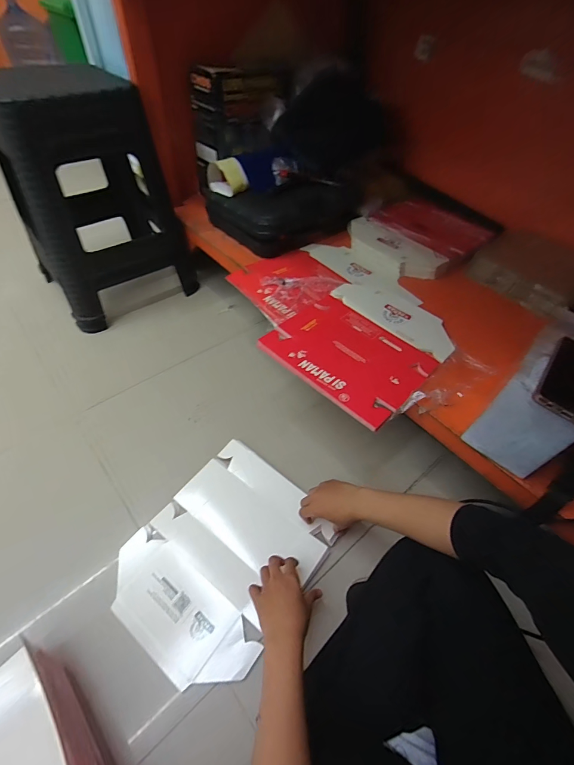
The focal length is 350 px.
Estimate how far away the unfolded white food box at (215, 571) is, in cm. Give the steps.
Edge pixels: (143, 649), (303, 491)
Real span ≈ 40.3 cm
Span in the image = sqrt((303 - 143)^2 + (649 - 491)^2) = 225 px
Distance from the camera = focal length * real span / span in the image = 350 * 40.3 / 225 = 62.7 cm
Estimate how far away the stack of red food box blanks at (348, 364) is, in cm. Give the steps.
Edge pixels: (293, 316), (415, 403)
Real span ≈ 30.3 cm
Span in the image = sqrt((415 - 293)^2 + (403 - 316)^2) = 150 px
Distance from the camera = focal length * real span / span in the image = 350 * 30.3 / 150 = 70.7 cm
